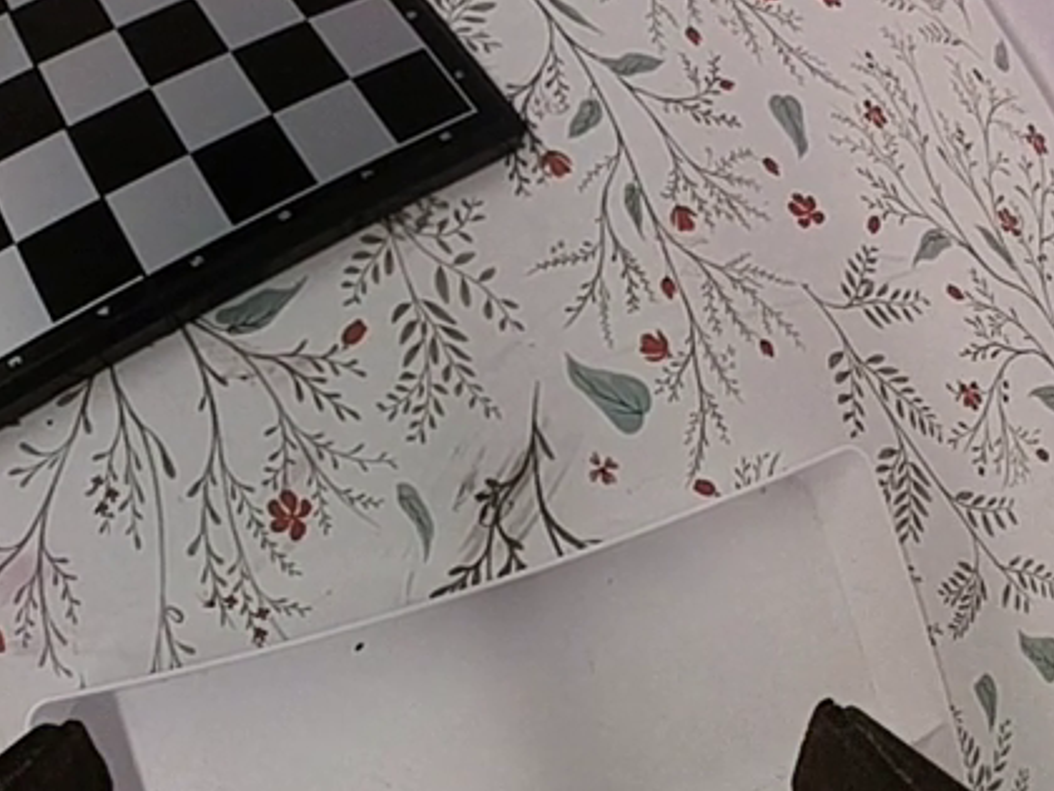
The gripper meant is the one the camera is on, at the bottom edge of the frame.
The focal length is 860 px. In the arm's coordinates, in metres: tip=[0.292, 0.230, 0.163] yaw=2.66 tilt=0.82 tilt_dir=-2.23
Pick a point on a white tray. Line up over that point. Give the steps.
White tray: pixel (508, 749)
Going straight down, the gripper lands at: (351, 701)
Gap right in the image: about 0.047 m
Gap up in the image: about -0.017 m
Image right, in the arm's axes = (cos(yaw), sin(yaw)) = (cos(2.66), sin(2.66)) = (-0.886, 0.463)
Image up, in the arm's axes = (-sin(yaw), cos(yaw)) = (-0.463, -0.886)
Move = gap right * image right + gap up * image up = 0.047 * (-0.886, 0.463) + (-0.017) * (-0.463, -0.886) = (-0.034, 0.037) m
Goal = tip + move = (0.292, 0.230) + (-0.034, 0.037) = (0.258, 0.267) m
Length of the move = sqrt((-0.034)^2 + 0.037^2) = 0.050 m
Lined up to begin with (within 0.02 m)? 0.050 >= 0.02, so no
